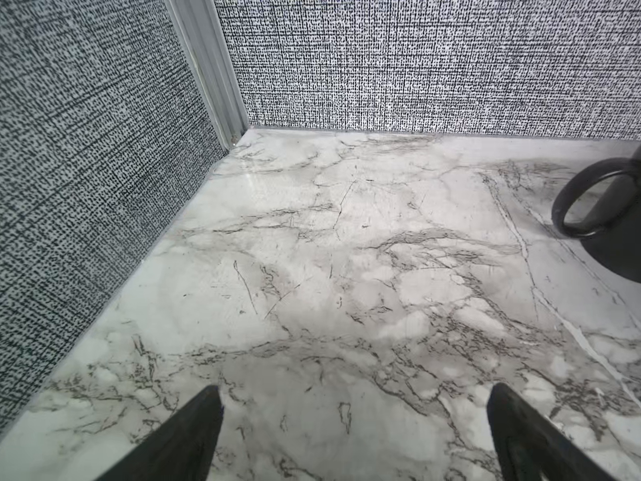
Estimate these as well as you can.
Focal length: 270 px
### The surface at x=493, y=172 is how far from the camera?
a) 166 mm
b) 54 mm
c) 293 mm
d) 95 mm
c

### The surface at x=318, y=143 is how far from the camera?
a) 87 mm
b) 178 mm
c) 363 mm
d) 743 mm
c

### The surface at x=434, y=110 is how far from the camera?
a) 236 mm
b) 384 mm
c) 624 mm
d) 145 mm
b

### The surface at x=592, y=116 is how far from the camera?
a) 3376 mm
b) 334 mm
c) 1561 mm
d) 721 mm
b

### The surface at x=310, y=246 is how far from the camera?
a) 247 mm
b) 166 mm
c) 367 mm
a

### The surface at x=250, y=234 is how far from the camera?
a) 466 mm
b) 265 mm
b

